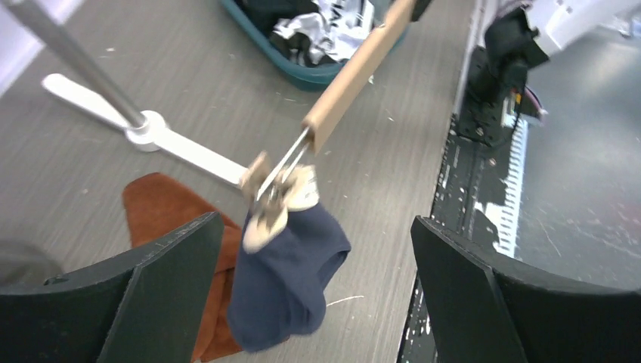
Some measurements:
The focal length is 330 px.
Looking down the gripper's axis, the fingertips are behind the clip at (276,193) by 2 centimetres.
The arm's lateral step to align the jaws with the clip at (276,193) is 2 centimetres left.
